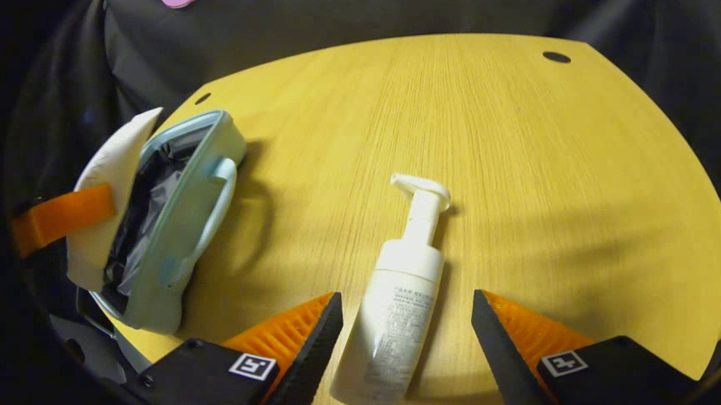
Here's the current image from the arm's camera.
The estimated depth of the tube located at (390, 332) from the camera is 0.13 meters.
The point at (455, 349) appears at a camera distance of 0.15 meters.
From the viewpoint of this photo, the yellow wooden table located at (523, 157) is 0.23 meters away.
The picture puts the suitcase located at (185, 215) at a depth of 0.23 meters.
